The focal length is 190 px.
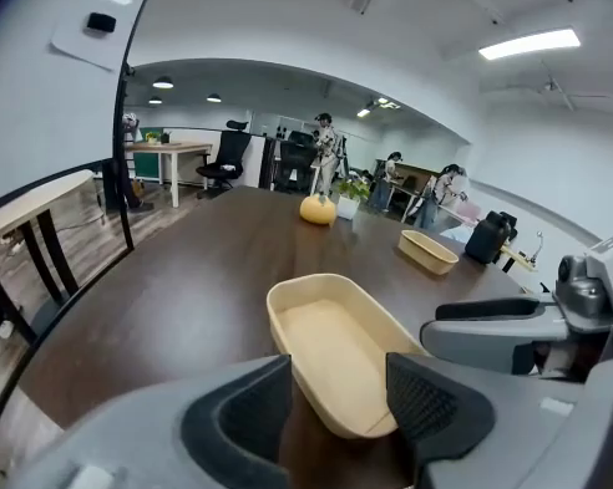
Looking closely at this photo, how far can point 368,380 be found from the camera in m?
0.15

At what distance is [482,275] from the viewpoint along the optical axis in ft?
1.52

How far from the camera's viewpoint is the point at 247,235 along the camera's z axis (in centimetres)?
37.6

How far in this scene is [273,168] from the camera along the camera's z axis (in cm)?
291.8

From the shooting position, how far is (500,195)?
2.06 metres

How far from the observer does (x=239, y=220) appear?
43.3 centimetres

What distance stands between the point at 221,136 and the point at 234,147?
300 mm

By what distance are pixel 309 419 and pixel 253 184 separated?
319.8 cm

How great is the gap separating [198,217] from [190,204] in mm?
2346

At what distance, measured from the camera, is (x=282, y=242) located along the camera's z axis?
1.250 ft

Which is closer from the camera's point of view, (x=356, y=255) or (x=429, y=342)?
(x=429, y=342)

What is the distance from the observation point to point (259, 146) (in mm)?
2703

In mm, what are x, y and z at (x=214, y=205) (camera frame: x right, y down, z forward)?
(-244, -105, 489)

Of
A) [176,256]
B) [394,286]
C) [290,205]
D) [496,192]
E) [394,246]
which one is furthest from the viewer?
[496,192]

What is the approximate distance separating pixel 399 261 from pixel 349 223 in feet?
0.71

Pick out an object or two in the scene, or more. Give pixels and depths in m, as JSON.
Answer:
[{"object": "container", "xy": [333, 353], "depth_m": 0.178}]

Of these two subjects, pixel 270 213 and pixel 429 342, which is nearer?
pixel 429 342

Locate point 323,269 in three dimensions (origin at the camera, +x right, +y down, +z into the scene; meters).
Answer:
(0.029, 0.043, 0.322)
